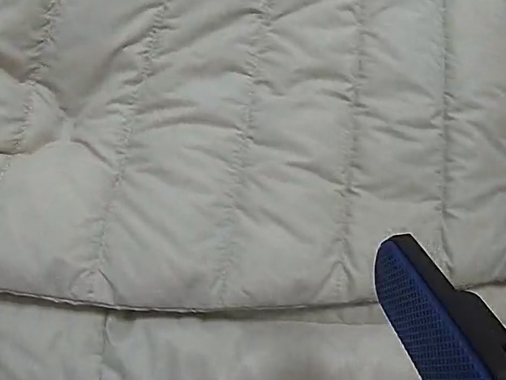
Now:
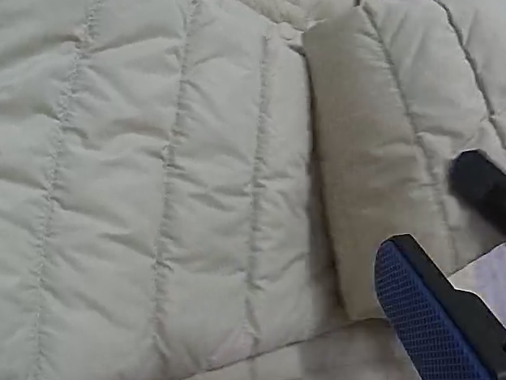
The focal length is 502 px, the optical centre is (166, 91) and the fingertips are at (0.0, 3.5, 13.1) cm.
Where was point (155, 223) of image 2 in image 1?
[340, 154]
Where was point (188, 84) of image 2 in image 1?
[366, 34]
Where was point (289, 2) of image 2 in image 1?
out of view
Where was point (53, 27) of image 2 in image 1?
[233, 4]
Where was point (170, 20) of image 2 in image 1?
out of view
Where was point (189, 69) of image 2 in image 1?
[366, 21]
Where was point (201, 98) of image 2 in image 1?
[379, 44]
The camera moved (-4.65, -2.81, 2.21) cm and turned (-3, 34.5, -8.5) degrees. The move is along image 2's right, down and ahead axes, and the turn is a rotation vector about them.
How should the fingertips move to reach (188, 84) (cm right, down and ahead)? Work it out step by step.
Same point in image 1: (366, 34)
Lens distortion: too large to triangulate
Estimated depth ≈ 18.2 cm
Right of the camera = (x - centre x) · depth / focal length = (188 - 166) · 18.2 / 502 = 0.8 cm
Down from the camera = (y - centre y) · depth / focal length = (84 - 91) · 18.2 / 502 = -0.3 cm
From the fingertips = (right, down, depth) - fingertips = (0.8, -0.3, 18.2) - (0.0, 3.5, 13.1) = (0.8, -3.8, 5.1) cm
Between the fingers? no
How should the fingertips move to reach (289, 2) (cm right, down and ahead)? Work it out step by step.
Same point in image 1: out of view, so can't triangulate
Estimated depth ≈ 25.4 cm
Right of the camera ≈ 6.4 cm
Down from the camera ≈ -4.7 cm
From the fingertips = (right, down, depth) - fingertips = (6.4, -4.7, 25.4) - (0.0, 3.5, 13.1) = (6.4, -8.2, 12.3) cm
Between the fingers? no
